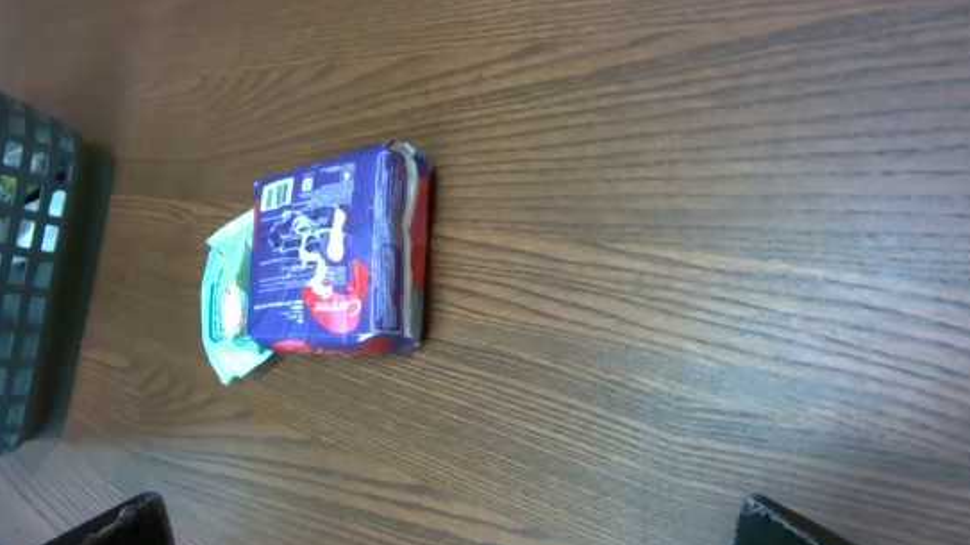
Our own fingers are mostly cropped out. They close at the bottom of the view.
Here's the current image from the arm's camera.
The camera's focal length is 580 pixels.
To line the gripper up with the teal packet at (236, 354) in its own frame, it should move 166 millimeters left and 143 millimeters down.
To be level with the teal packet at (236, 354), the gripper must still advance 320 millimeters.
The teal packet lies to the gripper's left.
